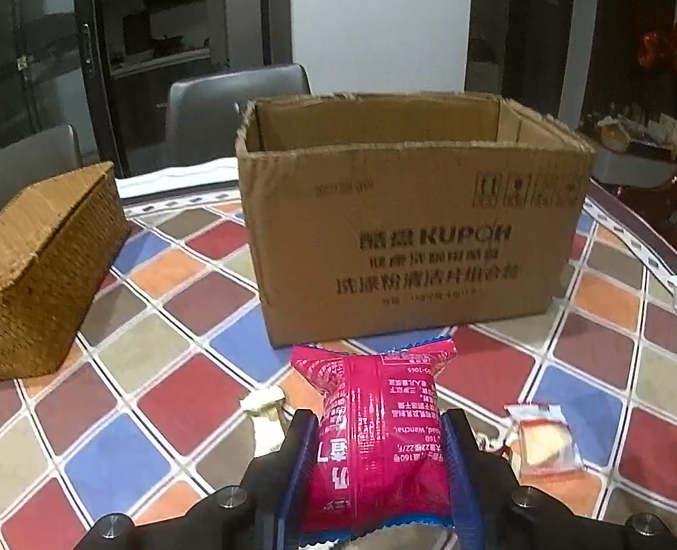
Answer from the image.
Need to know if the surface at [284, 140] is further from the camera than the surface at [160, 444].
yes
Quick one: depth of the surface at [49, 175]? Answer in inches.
The depth is 27.5 in.
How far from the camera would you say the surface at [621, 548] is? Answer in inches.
I'd say 2.0 in.
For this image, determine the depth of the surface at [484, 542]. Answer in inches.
That's 2.4 in.
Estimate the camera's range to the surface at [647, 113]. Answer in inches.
Roughly 77.3 in from the viewpoint.
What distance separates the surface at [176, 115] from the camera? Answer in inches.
37.2 in from the camera.
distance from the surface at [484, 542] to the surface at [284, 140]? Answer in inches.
Estimated: 13.4 in.
